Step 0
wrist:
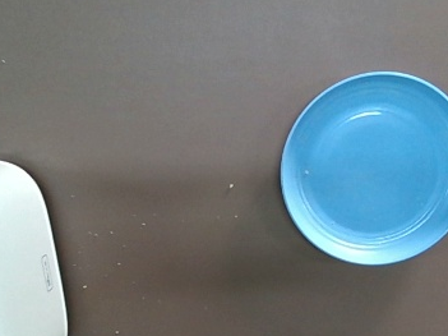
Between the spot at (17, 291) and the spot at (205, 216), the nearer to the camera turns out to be the spot at (17, 291).
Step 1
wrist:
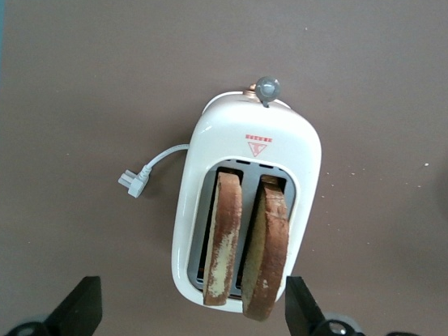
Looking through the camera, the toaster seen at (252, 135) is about 28.0 centimetres away.
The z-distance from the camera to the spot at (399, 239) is 48.8 centimetres.
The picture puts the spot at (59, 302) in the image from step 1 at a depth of 53.5 centimetres.
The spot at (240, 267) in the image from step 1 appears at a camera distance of 32.5 centimetres.
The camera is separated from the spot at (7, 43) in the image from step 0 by 51.3 centimetres.
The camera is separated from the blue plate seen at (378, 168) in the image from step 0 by 50.9 centimetres.
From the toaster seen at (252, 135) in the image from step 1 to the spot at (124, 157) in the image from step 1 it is 24.7 centimetres.
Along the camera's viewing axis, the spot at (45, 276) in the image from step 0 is 49.7 centimetres out.
